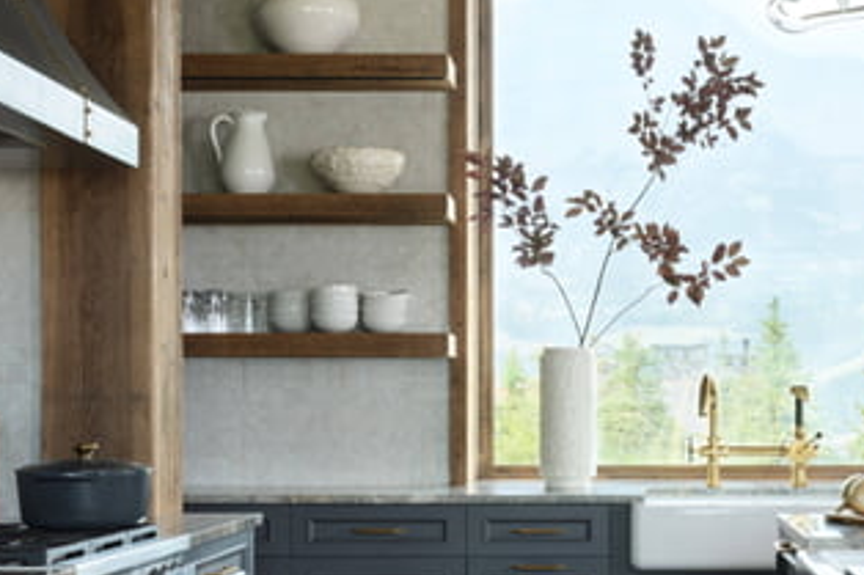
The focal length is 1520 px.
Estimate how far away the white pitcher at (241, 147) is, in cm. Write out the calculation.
Endpoints: (241, 109), (241, 195)
True size ≈ 28.0 cm
Size in the image = 195 - 109 = 86 px
Depth = focal length × true size / size in the image = 1520 × 28.0 / 86 = 494.9 cm
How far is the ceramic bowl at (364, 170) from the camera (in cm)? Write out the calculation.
Endpoints: (309, 164), (406, 166)
True size ≈ 31.9 cm
Size in the image = √((406 - 309)² + (166 - 164)²) = 97 px
Depth = focal length × true size / size in the image = 1520 × 31.9 / 97 = 499.9 cm
